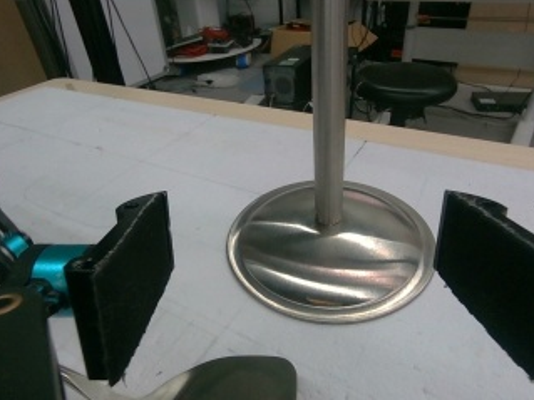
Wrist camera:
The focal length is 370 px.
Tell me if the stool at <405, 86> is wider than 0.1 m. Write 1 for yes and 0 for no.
1
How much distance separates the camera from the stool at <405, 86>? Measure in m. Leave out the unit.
1.075
